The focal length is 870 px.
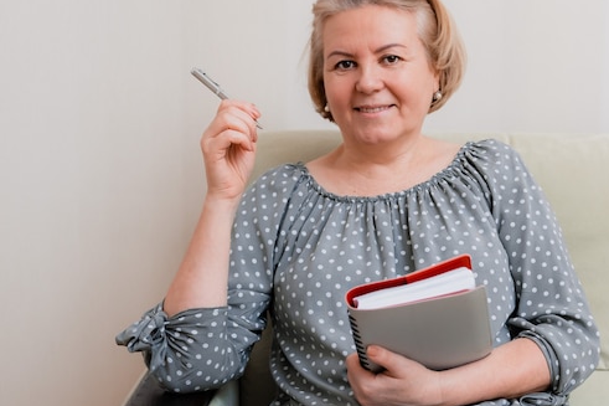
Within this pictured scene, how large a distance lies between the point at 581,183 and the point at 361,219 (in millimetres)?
412

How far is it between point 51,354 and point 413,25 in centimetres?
113

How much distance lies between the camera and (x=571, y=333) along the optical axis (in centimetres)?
133

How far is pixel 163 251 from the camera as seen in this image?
6.41ft

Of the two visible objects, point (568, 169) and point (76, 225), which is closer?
point (568, 169)

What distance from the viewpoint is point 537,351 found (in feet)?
4.29

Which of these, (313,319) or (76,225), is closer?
(313,319)

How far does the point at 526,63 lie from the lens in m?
1.79

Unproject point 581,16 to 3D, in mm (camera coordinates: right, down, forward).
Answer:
(565, -380, 1759)

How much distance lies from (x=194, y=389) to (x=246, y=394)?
290 mm

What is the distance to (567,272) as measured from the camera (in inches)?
54.4

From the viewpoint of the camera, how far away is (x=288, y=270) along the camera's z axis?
1.44 meters

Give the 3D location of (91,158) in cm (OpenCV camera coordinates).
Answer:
(-47, -10, 191)

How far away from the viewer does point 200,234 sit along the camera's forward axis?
1.39 m

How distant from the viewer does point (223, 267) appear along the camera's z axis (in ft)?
4.54

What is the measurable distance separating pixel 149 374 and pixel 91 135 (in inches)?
26.9

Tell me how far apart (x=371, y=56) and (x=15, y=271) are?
1.00 metres

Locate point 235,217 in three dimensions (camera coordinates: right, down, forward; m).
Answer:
(-0.12, 0.03, 1.51)

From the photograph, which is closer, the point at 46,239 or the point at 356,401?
the point at 356,401

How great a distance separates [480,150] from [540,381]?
413 mm

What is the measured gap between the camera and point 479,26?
5.86 feet
